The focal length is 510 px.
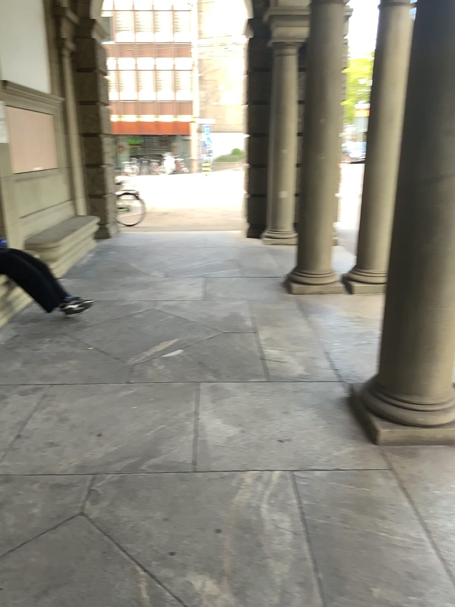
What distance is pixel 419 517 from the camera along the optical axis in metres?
2.24

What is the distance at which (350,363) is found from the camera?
385cm

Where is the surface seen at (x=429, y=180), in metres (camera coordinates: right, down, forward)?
(1.00, -0.57, 2.49)

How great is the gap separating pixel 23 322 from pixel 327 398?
2.88 metres

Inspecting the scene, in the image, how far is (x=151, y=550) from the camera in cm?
203

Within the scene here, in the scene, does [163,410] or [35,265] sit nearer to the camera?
[163,410]

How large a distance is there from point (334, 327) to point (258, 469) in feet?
7.48

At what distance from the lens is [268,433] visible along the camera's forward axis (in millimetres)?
2875

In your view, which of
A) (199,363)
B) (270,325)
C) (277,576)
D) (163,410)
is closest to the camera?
(277,576)

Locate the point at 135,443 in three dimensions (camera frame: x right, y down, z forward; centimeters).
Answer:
(-50, 80, 277)

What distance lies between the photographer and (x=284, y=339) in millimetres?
4281

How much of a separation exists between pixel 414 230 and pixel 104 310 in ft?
10.5

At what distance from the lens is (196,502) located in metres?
2.31

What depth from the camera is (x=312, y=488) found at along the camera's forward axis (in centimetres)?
241

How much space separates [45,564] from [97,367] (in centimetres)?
185

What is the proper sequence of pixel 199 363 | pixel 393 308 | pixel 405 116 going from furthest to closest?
pixel 199 363, pixel 393 308, pixel 405 116

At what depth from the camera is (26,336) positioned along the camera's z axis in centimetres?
432

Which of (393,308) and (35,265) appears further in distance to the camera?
(35,265)

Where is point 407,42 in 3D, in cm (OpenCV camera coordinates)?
(86, -120, 240)

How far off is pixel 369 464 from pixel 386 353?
0.61 meters

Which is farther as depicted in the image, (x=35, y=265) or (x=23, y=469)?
(x=35, y=265)

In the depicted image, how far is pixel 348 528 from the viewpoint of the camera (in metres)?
2.16

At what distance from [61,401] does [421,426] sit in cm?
218
